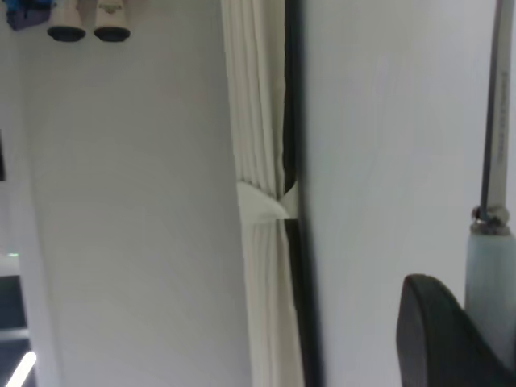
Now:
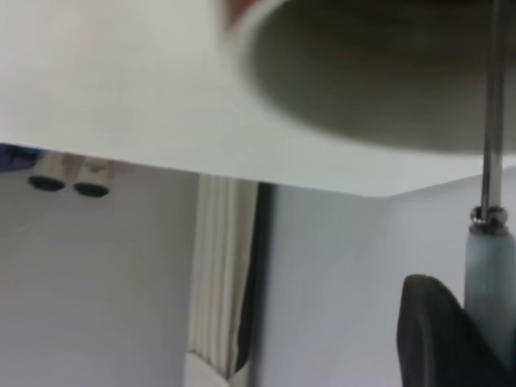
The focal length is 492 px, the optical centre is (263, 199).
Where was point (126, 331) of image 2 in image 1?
[178, 171]
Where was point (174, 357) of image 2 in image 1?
[227, 189]
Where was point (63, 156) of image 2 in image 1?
[75, 1]
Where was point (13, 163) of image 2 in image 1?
[28, 16]
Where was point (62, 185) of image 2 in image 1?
[82, 32]
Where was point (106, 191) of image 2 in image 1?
[127, 33]
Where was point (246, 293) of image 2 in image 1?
[285, 118]
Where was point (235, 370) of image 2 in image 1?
[285, 191]
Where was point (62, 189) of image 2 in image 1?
[83, 37]
